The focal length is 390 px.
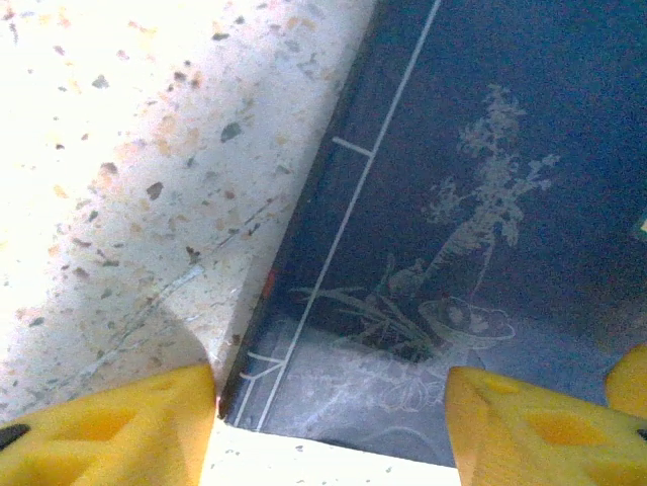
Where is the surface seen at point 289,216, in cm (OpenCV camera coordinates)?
(-0.7, -0.6, 8.7)

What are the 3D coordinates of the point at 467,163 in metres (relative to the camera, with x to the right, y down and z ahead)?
(0.030, -0.016, 0.081)

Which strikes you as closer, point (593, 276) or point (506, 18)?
point (506, 18)

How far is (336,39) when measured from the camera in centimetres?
7.8

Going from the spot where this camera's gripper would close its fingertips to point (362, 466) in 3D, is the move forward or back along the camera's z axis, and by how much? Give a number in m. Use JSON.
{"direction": "forward", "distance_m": 0.027}

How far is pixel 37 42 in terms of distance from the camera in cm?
6.4

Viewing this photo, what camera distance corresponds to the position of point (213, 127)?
3.02 inches

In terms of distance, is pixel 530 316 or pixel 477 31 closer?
pixel 477 31

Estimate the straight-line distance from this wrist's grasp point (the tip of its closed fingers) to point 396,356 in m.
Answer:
0.018

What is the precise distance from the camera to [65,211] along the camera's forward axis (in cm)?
7.4

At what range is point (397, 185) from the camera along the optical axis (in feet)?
0.263

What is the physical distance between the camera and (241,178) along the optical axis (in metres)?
0.081

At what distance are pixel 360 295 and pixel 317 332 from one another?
0.013 meters

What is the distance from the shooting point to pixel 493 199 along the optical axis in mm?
86

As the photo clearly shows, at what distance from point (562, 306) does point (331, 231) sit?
6.7 cm

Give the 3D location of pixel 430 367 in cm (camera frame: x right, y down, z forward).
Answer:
(2.7, 3.1, 9.9)

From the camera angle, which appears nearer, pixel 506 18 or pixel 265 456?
pixel 506 18

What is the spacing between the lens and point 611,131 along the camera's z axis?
8.7 cm

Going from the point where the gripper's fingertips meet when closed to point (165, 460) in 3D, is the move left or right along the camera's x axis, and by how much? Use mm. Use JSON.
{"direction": "left", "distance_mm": 29}

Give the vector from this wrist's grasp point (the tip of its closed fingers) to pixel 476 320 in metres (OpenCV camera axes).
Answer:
(0.036, -0.015, 0.003)

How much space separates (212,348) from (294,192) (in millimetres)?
41

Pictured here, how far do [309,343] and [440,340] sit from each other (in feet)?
0.107

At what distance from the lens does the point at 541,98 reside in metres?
0.080

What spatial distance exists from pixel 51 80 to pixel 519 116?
0.289ft

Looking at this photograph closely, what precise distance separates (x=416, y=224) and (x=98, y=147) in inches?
2.51
